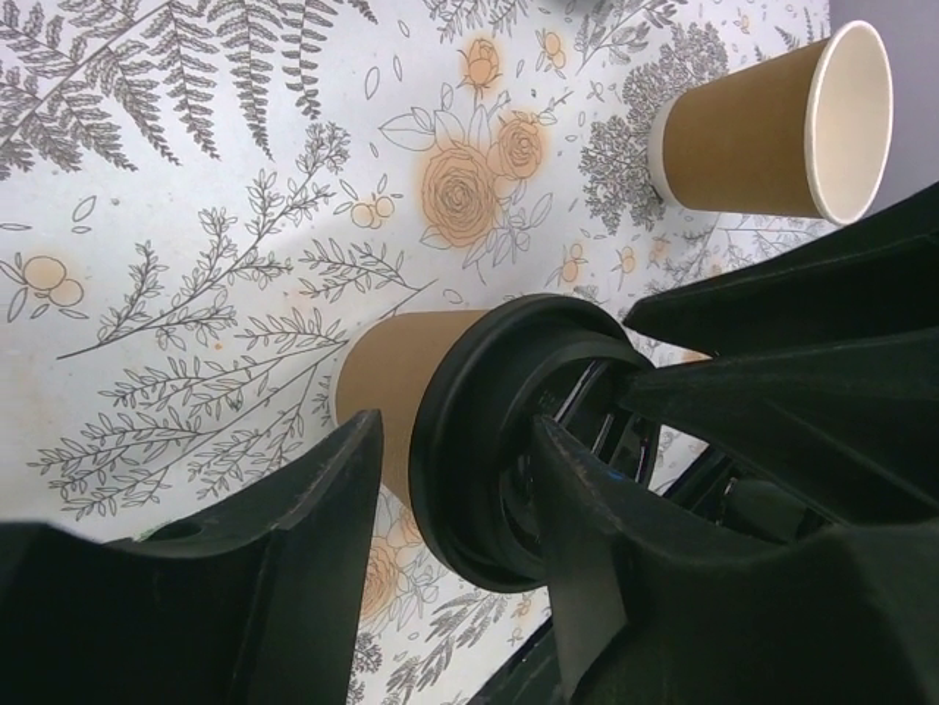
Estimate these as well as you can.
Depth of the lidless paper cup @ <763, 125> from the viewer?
0.257 m
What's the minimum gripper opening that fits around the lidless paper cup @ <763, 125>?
0.078 m
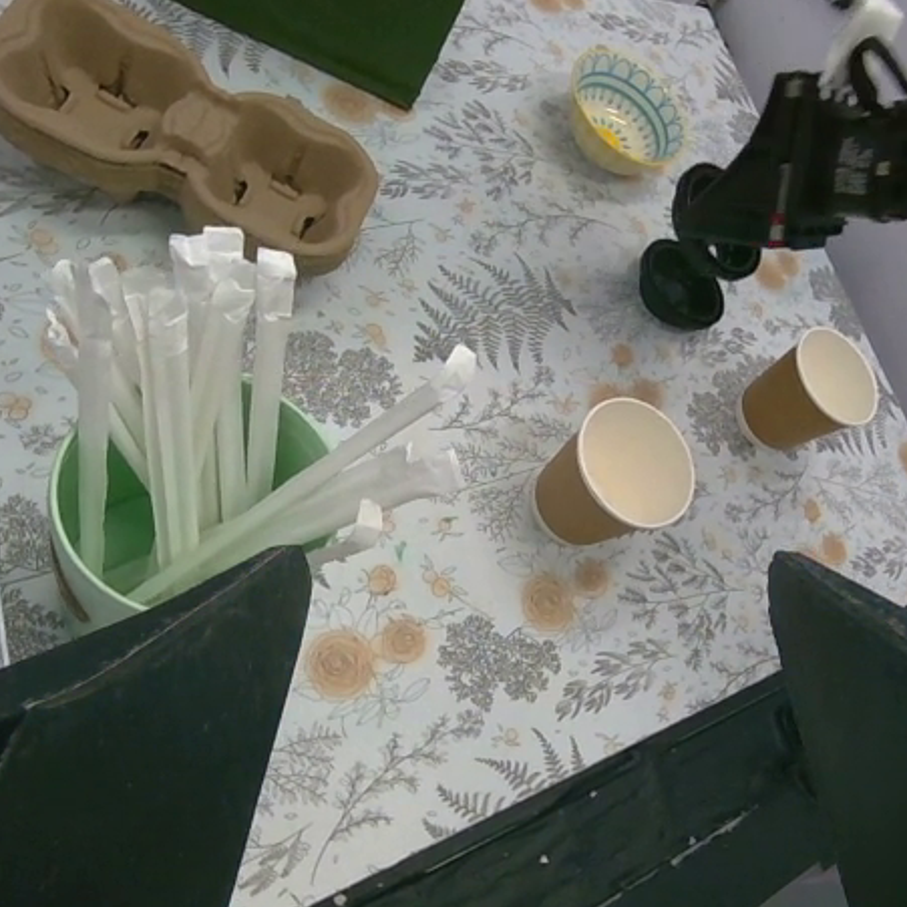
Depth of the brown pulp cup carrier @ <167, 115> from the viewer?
0.454 m
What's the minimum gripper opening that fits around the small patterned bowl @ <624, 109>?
0.115 m
